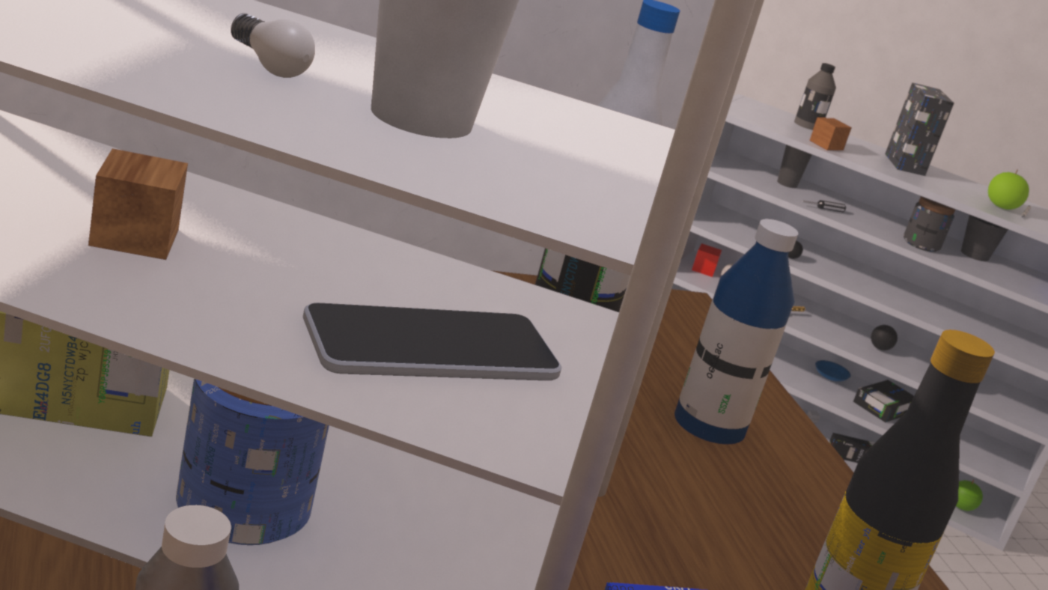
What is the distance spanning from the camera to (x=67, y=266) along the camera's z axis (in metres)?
0.749

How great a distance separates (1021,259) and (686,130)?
2399 mm

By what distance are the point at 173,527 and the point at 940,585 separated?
57.3cm

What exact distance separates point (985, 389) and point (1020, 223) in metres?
0.408

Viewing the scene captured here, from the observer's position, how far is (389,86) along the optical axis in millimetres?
688

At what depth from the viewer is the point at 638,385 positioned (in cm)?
88.6

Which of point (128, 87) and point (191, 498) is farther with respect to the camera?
point (191, 498)

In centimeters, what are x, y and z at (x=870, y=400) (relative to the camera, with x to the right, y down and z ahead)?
(75.8, 23.2, 283.8)

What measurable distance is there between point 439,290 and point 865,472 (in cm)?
28.8

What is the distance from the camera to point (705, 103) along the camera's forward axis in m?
0.560

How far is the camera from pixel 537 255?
4.668 ft

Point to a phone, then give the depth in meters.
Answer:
(428,343), 0.753 meters

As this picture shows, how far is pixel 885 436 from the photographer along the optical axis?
2.477 feet

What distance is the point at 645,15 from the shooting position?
0.999m

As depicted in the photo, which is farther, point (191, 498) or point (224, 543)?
point (191, 498)

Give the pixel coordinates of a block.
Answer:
[137, 204]

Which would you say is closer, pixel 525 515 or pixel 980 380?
pixel 980 380

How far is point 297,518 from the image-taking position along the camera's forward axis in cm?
77.8

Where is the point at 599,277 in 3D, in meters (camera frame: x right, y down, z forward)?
(0.062, -0.014, 1.063)
